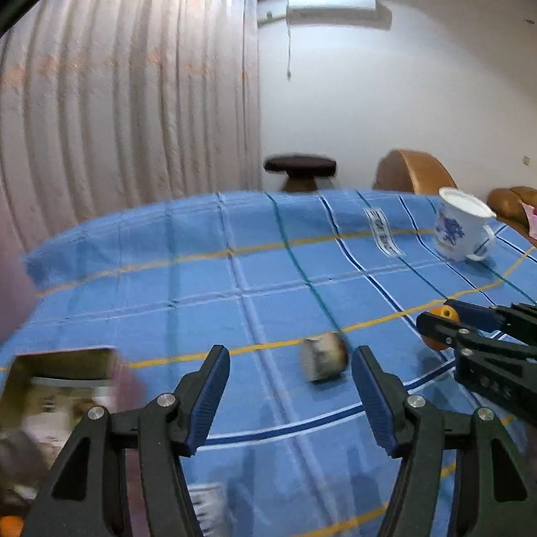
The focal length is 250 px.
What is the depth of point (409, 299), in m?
0.270
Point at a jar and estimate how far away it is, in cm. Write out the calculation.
Location: (324, 362)
Opposite edges: (301, 363), (348, 350)
Span in pixels = sqrt((348 - 301)^2 + (363 - 350)^2) = 49 px
True span: about 3.8 cm
Distance from the camera = focal length * true span / span in pixels = 250 * 3.8 / 49 = 19.4 cm
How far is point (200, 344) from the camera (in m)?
0.217
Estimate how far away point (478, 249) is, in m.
0.324
